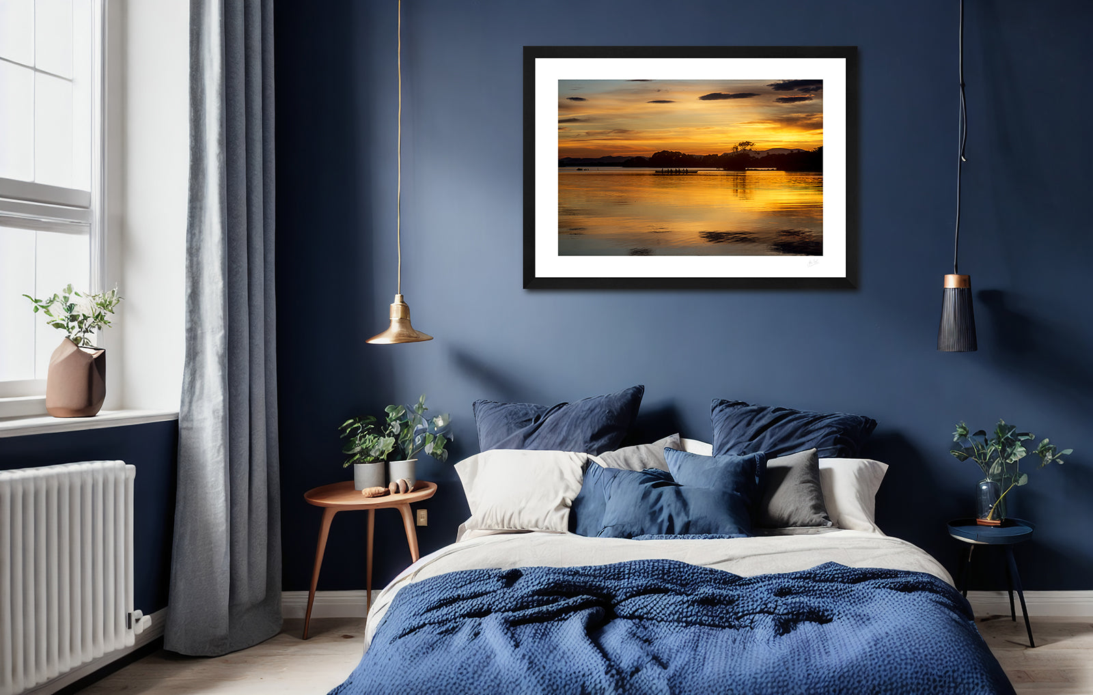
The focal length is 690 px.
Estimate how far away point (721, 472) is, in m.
2.527
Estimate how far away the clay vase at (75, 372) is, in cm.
243.9
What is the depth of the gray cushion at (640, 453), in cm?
279.1
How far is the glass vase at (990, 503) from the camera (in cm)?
286.6
